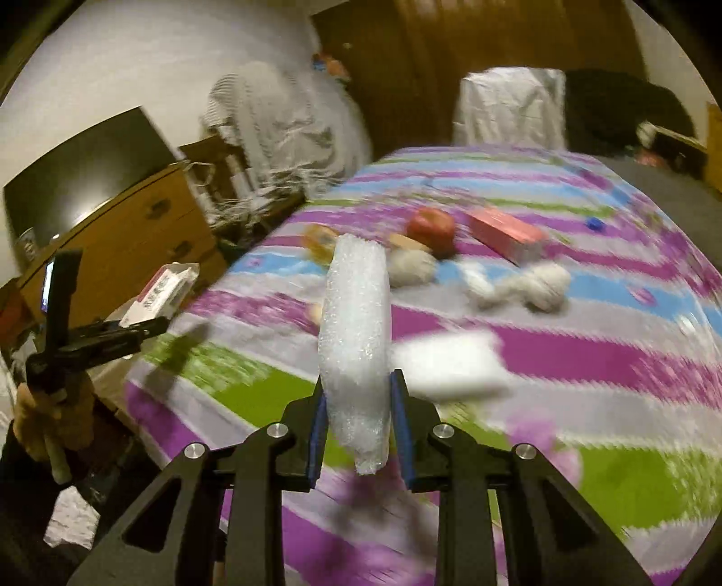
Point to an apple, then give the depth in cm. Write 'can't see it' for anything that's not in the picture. (431, 225), 33.7 cm
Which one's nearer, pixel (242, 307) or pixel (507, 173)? Pixel (242, 307) is the nearer one.
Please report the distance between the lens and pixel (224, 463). It's about 6.5 cm away.
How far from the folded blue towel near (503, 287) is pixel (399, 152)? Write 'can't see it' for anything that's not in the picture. can't see it
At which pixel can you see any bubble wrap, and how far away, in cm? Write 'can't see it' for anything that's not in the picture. (356, 324), 11.8 cm
